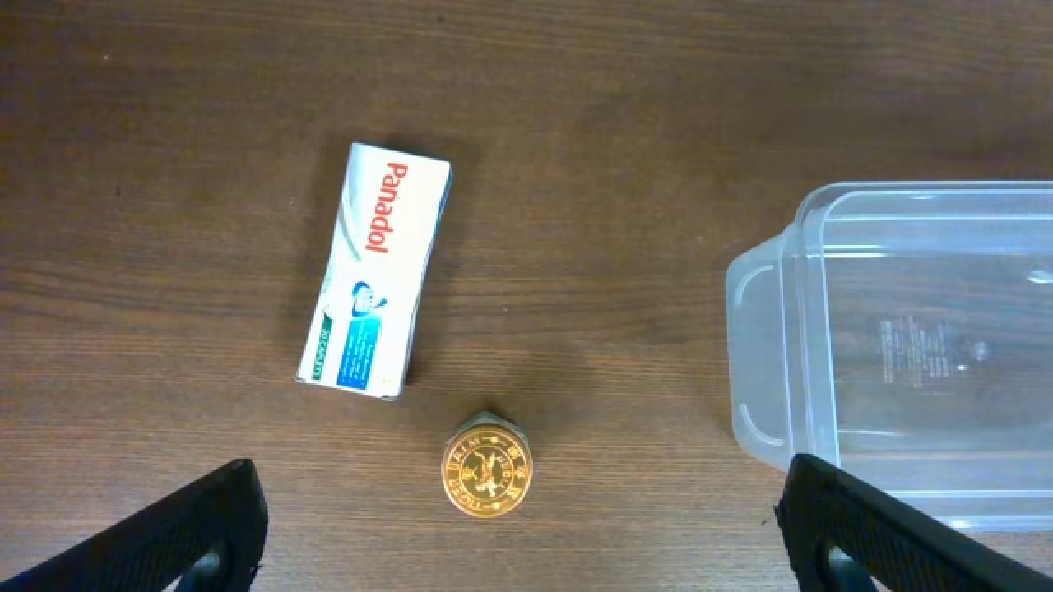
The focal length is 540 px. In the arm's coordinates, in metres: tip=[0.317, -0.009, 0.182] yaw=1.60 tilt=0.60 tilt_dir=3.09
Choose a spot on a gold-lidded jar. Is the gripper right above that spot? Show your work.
Gold-lidded jar: pixel (487, 461)
Going straight down, the gripper lands at: (506, 411)
Gap right in the picture ≈ -0.009 m
Gap up in the picture ≈ -0.018 m
Picture right, in the arm's axes = (cos(yaw), sin(yaw)) = (cos(1.60), sin(1.60)) = (-0.029, 1.000)
Picture up, in the arm's axes = (-sin(yaw), cos(yaw)) = (-1.000, -0.029)
Move = gap right * picture right + gap up * picture up = -0.009 * (-0.029, 1.000) + (-0.018) * (-1.000, -0.029) = (0.018, -0.008) m
New position = tip + move = (0.317, -0.009) + (0.018, -0.008) = (0.335, -0.017) m
Distance to move = sqrt(0.018^2 + (-0.008)^2) = 0.01970 m
Lined up (within 0.02 m)? 0.01970 < 0.02, so yes
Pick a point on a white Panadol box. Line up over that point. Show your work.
White Panadol box: pixel (397, 181)
Going straight down, the gripper lands at: (506, 411)
Gap right in the picture ≈ -0.057 m
Gap up in the picture ≈ 0.115 m
Picture right, in the arm's axes = (cos(yaw), sin(yaw)) = (cos(1.60), sin(1.60)) = (-0.029, 1.000)
Picture up, in the arm's axes = (-sin(yaw), cos(yaw)) = (-1.000, -0.029)
Move = gap right * picture right + gap up * picture up = -0.057 * (-0.029, 1.000) + 0.115 * (-1.000, -0.029) = (-0.113, -0.060) m
New position = tip + move = (0.317, -0.009) + (-0.113, -0.060) = (0.204, -0.069) m
Distance to move = sqrt((-0.113)^2 + (-0.060)^2) = 0.128 m
Lined up to begin with (within 0.02 m)? 0.128 >= 0.02, so no
